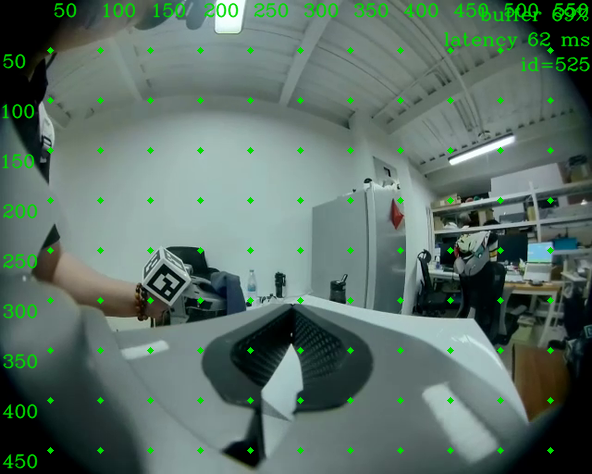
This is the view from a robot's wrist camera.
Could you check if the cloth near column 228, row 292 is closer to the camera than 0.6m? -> yes
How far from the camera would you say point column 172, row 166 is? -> approximately 0.860m
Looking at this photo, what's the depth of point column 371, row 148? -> approximately 1.328m
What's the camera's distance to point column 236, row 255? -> approximately 1.013m
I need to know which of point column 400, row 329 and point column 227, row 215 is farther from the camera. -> point column 227, row 215
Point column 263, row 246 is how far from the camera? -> approximately 1.087m
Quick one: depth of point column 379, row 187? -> approximately 0.708m
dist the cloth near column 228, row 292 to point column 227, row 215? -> approximately 0.878m
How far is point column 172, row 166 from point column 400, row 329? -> approximately 1.570m
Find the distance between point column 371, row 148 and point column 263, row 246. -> approximately 1.575m
